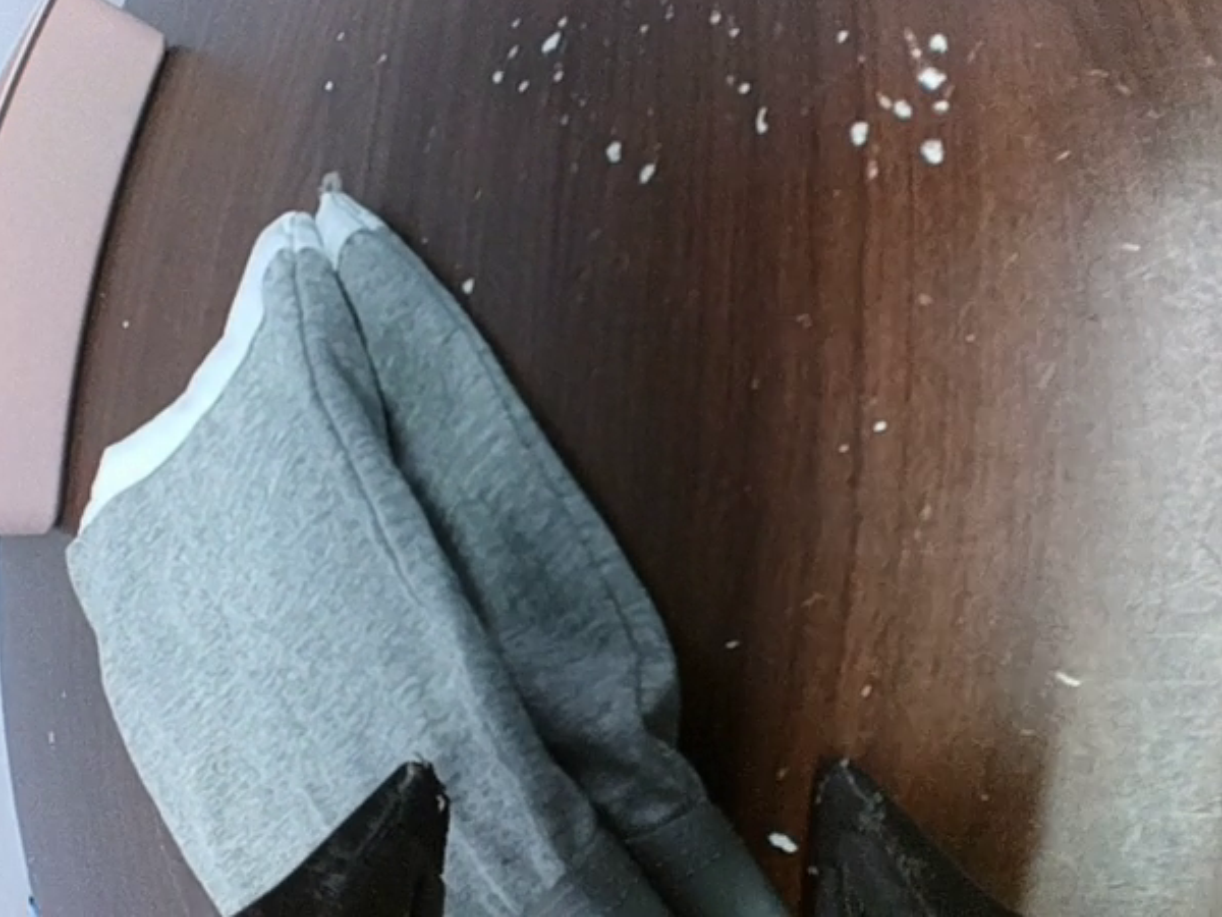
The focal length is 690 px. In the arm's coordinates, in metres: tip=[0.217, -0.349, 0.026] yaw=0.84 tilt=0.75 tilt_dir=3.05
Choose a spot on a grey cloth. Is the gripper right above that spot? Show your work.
Grey cloth: pixel (294, 646)
Spot straight below the gripper: (633, 802)
Offset right in the image ~ -0.089 m
Offset up in the image ~ 0.014 m
Image right, in the arm's axes = (cos(yaw), sin(yaw)) = (cos(0.84), sin(0.84)) = (0.667, 0.745)
Image up, in the arm's axes = (-sin(yaw), cos(yaw)) = (-0.745, 0.667)
Move = offset right * image right + offset up * image up = -0.089 * (0.667, 0.745) + 0.014 * (-0.745, 0.667) = (-0.070, -0.057) m
Target = tip + move = (0.217, -0.349) + (-0.070, -0.057) = (0.147, -0.406) m
Distance to move = sqrt((-0.070)**2 + (-0.057)**2) = 0.090 m
Lined up (within 0.02 m)? 0.090 >= 0.02, so no
